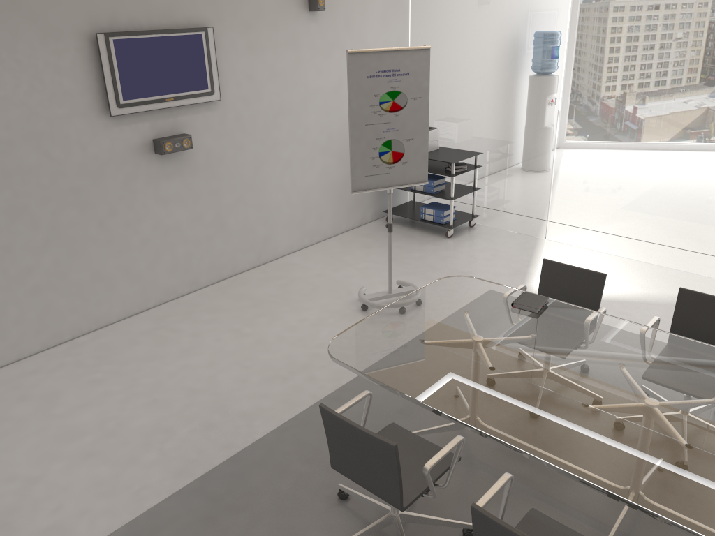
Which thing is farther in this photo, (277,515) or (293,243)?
(293,243)

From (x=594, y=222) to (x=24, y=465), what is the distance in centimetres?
532

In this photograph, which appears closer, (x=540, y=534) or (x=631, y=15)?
(x=540, y=534)

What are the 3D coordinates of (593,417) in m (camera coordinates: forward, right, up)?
(2.67, 1.02, -0.65)

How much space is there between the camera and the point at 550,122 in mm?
6240

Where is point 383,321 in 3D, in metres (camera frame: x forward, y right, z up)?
(3.53, 0.15, -0.30)

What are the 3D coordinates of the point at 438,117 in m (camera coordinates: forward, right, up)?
(7.12, 0.93, 1.73)

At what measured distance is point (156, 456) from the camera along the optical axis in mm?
3606

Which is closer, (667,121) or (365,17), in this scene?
(667,121)

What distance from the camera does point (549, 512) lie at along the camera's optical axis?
3127 mm

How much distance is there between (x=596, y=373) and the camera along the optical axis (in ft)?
9.80

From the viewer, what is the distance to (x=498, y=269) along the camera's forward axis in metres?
5.97

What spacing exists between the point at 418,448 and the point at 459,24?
5060mm

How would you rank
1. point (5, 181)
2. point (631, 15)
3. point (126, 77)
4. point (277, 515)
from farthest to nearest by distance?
point (631, 15) → point (126, 77) → point (5, 181) → point (277, 515)

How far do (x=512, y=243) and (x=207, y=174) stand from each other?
127 inches

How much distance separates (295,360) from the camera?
454 cm

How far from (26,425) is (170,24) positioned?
10.3ft

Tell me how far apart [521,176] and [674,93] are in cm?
168

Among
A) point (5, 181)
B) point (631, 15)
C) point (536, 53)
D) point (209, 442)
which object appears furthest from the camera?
point (536, 53)

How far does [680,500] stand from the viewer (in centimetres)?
222

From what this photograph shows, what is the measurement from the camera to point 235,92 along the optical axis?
216 inches

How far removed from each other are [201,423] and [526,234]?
431 centimetres

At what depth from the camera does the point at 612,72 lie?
5.69 meters
